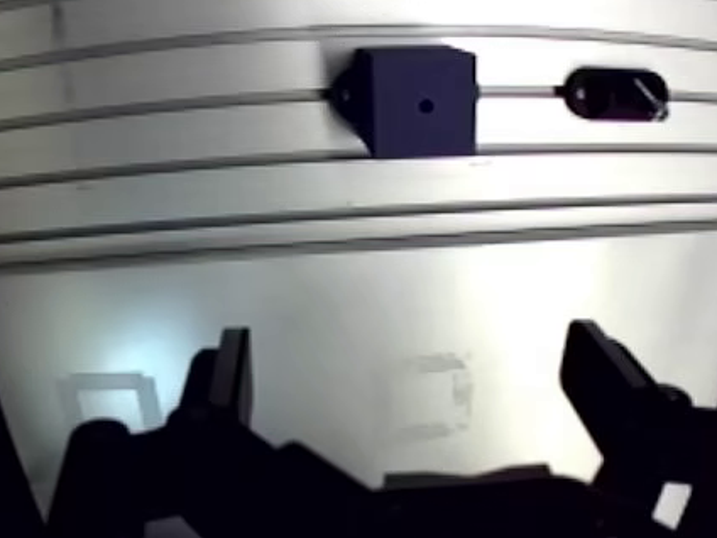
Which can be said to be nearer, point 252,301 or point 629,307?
point 252,301

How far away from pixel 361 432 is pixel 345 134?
0.287 m

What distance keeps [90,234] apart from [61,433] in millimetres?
213

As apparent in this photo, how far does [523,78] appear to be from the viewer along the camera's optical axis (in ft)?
1.678

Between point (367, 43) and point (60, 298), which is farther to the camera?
point (60, 298)

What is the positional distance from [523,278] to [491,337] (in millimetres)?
64

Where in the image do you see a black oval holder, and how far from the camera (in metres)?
(619, 92), 0.502 metres

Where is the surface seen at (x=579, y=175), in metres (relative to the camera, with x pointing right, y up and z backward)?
(0.198, 0.083, -0.553)

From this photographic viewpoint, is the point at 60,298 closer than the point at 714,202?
Yes

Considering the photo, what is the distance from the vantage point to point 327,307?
1.840ft

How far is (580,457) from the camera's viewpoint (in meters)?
0.680

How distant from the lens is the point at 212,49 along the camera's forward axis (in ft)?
1.540

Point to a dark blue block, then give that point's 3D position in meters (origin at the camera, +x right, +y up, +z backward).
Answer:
(415, 100), at (0.040, 0.116, -0.439)

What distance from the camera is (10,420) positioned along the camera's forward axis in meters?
0.563

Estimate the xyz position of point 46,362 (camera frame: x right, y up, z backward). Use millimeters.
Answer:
(-286, -88, -545)

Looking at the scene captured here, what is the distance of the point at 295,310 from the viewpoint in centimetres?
55.8

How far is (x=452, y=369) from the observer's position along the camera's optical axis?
0.605 m

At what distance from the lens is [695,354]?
641 millimetres

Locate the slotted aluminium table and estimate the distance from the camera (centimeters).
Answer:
(344, 279), 55.2 centimeters

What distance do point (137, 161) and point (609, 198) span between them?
0.418 m
